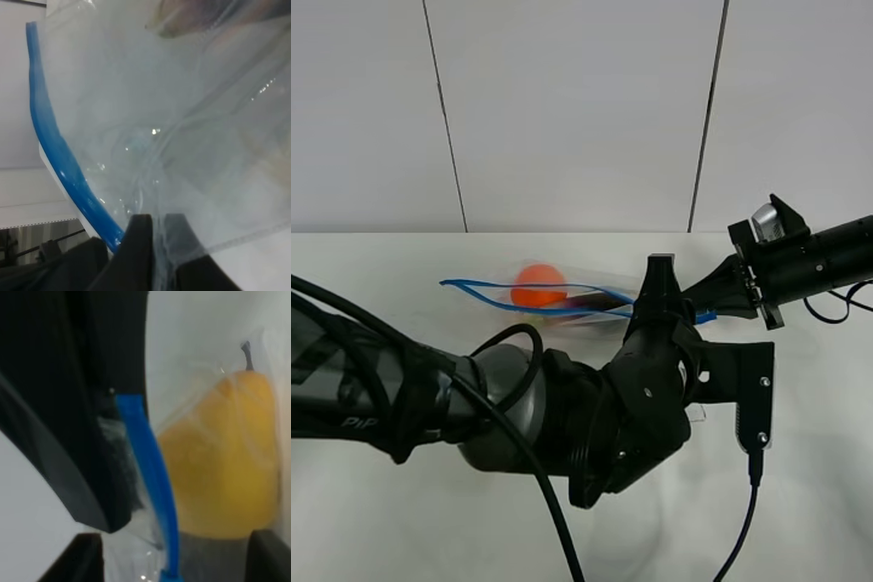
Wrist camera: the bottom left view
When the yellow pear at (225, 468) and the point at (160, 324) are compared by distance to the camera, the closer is the yellow pear at (225, 468).
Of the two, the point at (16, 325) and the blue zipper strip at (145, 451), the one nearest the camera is the point at (16, 325).
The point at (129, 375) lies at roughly 0.127 m from the camera.
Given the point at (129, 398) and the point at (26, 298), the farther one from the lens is the point at (129, 398).
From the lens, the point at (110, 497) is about 0.136 m away.
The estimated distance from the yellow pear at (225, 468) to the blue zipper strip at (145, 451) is 0.125 m.
